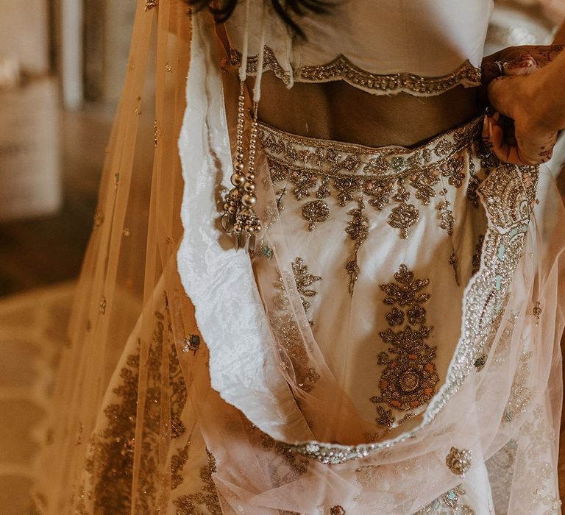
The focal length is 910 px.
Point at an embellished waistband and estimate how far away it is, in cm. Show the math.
Position in the image: (365, 154)
Opposite edges: (265, 152), (475, 139)
Size in the image = √((475 - 265)² + (152 - 139)²) = 210 px
Actual size ≈ 26.5 cm
Distance from the camera = focal length × actual size / size in the image = 910 × 26.5 / 210 = 114.8 cm
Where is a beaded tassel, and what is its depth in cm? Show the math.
Position in the image: (242, 185)
Opposite edges: (240, 247), (243, 82)
Size in the image = √((243 - 240)² + (247 - 82)²) = 165 px
Actual size ≈ 20.4 cm
Distance from the camera = focal length × actual size / size in the image = 910 × 20.4 / 165 = 112.5 cm
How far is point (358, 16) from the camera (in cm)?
105.2
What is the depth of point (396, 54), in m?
1.072
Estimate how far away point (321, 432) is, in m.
1.143
